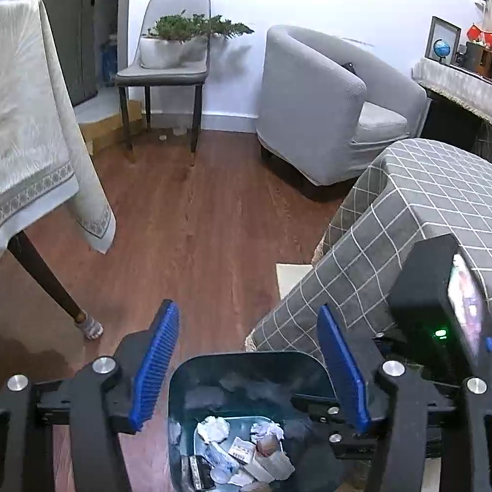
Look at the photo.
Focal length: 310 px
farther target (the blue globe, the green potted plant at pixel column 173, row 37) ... the blue globe
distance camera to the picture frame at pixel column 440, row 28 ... 129.6 cm
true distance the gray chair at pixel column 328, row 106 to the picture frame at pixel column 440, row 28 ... 127.6 cm
